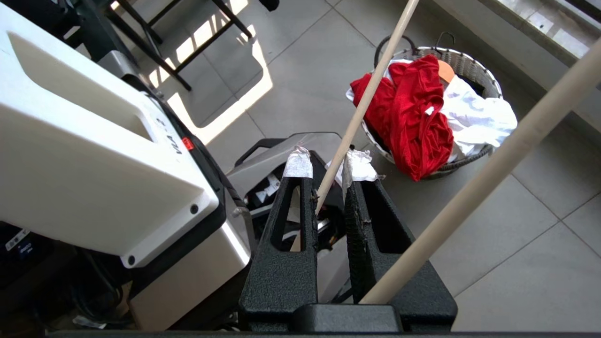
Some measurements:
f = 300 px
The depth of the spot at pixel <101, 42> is 0.463 m.
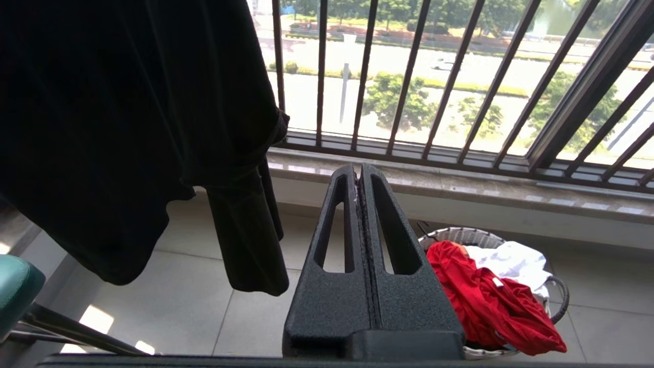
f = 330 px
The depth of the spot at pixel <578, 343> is 1.123 m.
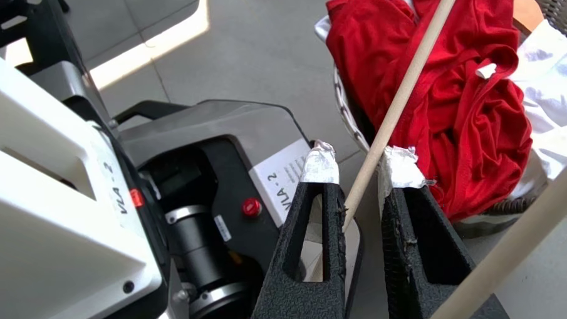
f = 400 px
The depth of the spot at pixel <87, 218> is 0.326 m.
